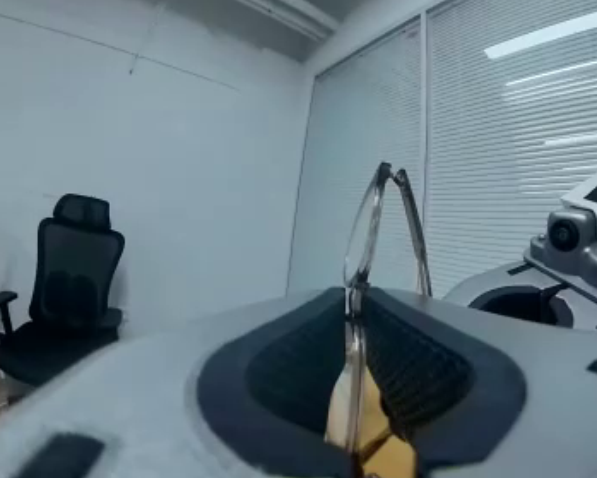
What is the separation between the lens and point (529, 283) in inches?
4.58

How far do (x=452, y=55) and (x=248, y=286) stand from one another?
2.024 metres

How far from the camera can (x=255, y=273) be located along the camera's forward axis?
2.084 metres

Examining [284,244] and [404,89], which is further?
[284,244]

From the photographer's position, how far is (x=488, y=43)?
667 millimetres

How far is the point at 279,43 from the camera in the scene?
1.884 m

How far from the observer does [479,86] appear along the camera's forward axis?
0.741m

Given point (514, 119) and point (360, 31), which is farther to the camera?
point (360, 31)

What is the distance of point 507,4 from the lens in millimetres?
547

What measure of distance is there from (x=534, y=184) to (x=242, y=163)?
1831 mm

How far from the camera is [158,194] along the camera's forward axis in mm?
1727

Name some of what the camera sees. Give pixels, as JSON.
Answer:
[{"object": "glasses", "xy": [370, 221]}]

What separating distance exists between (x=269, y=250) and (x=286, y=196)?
0.453m

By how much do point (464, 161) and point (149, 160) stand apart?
1886 mm

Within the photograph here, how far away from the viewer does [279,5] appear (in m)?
1.431

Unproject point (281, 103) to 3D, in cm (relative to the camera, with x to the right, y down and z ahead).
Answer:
(-17.8, -111.4, 197.6)

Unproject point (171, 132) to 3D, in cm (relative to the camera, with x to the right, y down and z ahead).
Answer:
(-92.4, -69.5, 168.3)

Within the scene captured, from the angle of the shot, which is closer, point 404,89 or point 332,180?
point 404,89
